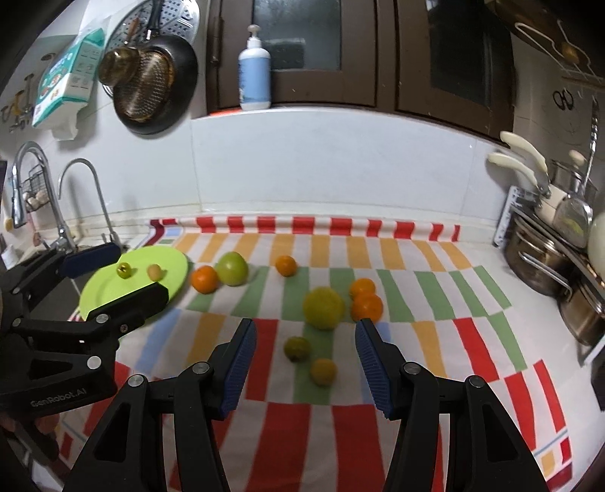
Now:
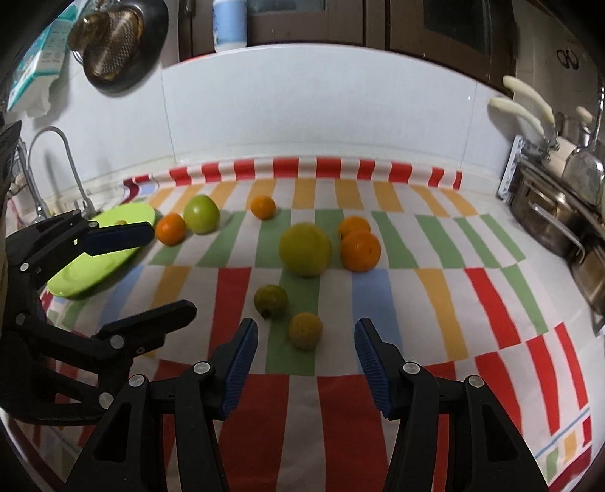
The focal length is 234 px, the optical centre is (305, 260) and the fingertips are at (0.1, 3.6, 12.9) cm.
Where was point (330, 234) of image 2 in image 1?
[342, 291]
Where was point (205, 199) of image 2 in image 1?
[236, 256]
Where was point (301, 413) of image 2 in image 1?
[319, 432]
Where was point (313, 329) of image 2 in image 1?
[329, 371]
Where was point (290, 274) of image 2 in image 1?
[310, 327]
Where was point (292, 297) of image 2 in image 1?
[313, 346]
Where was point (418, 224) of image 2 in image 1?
[417, 280]
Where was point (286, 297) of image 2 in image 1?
[308, 346]
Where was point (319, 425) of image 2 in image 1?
[332, 441]
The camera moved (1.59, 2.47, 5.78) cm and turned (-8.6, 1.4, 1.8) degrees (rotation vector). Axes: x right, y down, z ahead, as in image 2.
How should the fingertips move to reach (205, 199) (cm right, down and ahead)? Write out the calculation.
Same point in image 1: (236, 256)
Lens distortion: too large to triangulate
Estimated depth ≈ 26.2 cm
Right of the camera ≈ -12.4 cm
Down from the camera ≈ -7.6 cm
Offset = (right, down, depth) − fingertips = (-12.4, -7.6, 26.2) − (0.1, 3.6, 12.9) = (-12.5, -11.2, 13.3) cm
If I closed now, would that point be between the fingertips? no
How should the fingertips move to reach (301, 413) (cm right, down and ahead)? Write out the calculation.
Same point in image 1: (319, 432)
Lens distortion: too large to triangulate
Estimated depth ≈ 13.4 cm
Right of the camera ≈ -0.3 cm
Down from the camera ≈ 10.4 cm
Offset = (right, down, depth) − fingertips = (-0.3, 10.4, 13.4) − (0.1, 3.6, 12.9) = (-0.4, 6.8, 0.5) cm
If I closed now, would that point be between the fingertips? no
